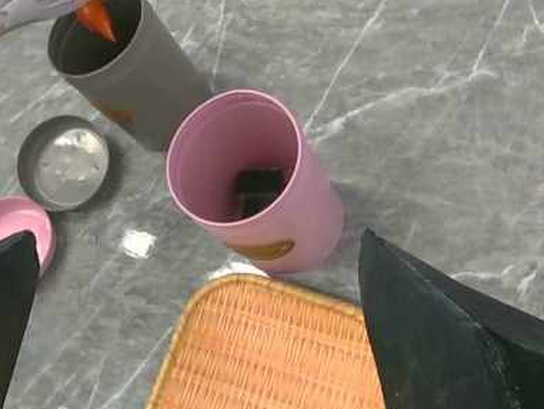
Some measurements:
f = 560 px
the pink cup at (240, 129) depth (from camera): 47 cm
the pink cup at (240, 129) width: 9 cm
